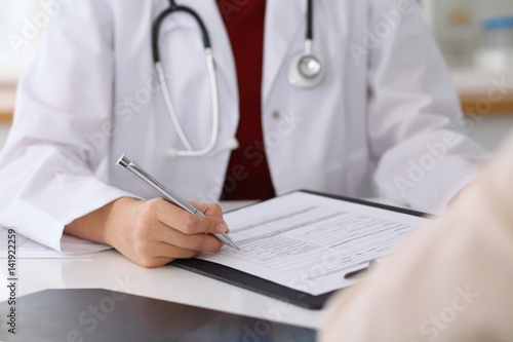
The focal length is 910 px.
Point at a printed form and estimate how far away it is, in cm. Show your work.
Pixel: (310, 239)
Endpoints: (199, 256), (427, 219)
Size in pixels = sqrt((427 - 199)^2 + (256 - 219)^2) = 231 px
Physical size ≈ 22.6 cm
Depth = focal length * physical size / size in pixels = 910 * 22.6 / 231 = 89.0 cm
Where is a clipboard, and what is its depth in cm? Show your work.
Pixel: (269, 285)
Endpoints: (168, 264), (425, 215)
Size in pixels = sqrt((425 - 168)^2 + (264 - 215)^2) = 262 px
Physical size ≈ 23.1 cm
Depth = focal length * physical size / size in pixels = 910 * 23.1 / 262 = 80.2 cm
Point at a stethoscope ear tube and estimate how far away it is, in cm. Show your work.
Pixel: (166, 87)
Endpoints: (172, 3), (197, 155)
Size in pixels = sqrt((197 - 172)^2 + (155 - 3)^2) = 154 px
Physical size ≈ 20.7 cm
Depth = focal length * physical size / size in pixels = 910 * 20.7 / 154 = 122.3 cm
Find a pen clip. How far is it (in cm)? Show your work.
Pixel: (137, 168)
Endpoints: (119, 158), (164, 187)
Size in pixels = sqrt((164 - 119)^2 + (187 - 158)^2) = 54 px
Physical size ≈ 4.8 cm
Depth = focal length * physical size / size in pixels = 910 * 4.8 / 54 = 80.9 cm
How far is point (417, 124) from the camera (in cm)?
124.0
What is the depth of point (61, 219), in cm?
95.6
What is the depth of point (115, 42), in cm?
121.2
